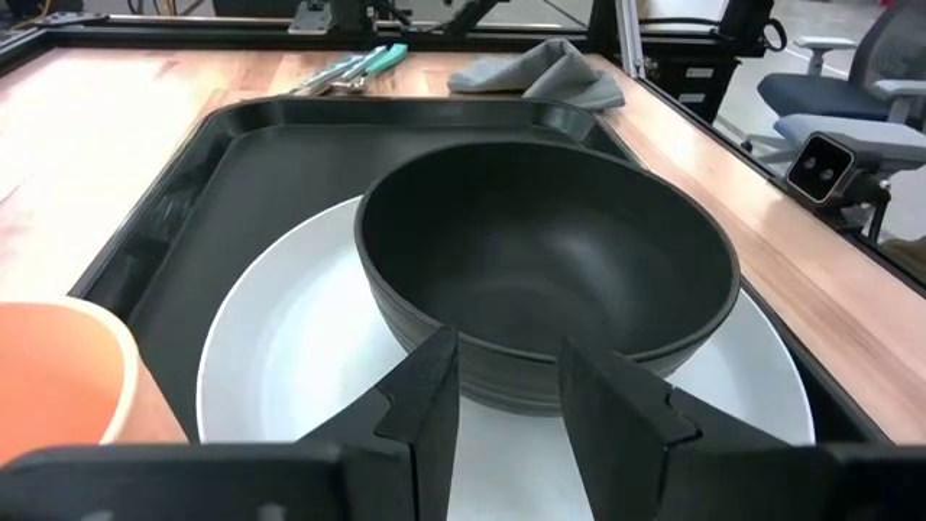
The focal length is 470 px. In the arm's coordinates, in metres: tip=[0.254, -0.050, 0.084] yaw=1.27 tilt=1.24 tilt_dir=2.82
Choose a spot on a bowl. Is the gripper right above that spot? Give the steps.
Bowl: at (543, 261)
Where the gripper would land: below the image
Error right in the image ≈ 0.035 m
Error up in the image ≈ 0.124 m
Image right, in the arm's axes = (cos(yaw), sin(yaw)) = (cos(1.27), sin(1.27)) = (0.296, 0.955)
Image up, in the arm's axes = (-sin(yaw), cos(yaw)) = (-0.955, 0.296)
Move = error right × image right + error up × image up = 0.035 × (0.296, 0.955) + 0.124 × (-0.955, 0.296) = (-0.108, 0.070) m
New position = tip + move = (0.254, -0.050) + (-0.108, 0.070) = (0.146, 0.020) m
Distance to move = √((-0.108)² + 0.070²) = 0.129 m
Lined up (within 0.02 m)? 0.129 ≥ 0.02, so no
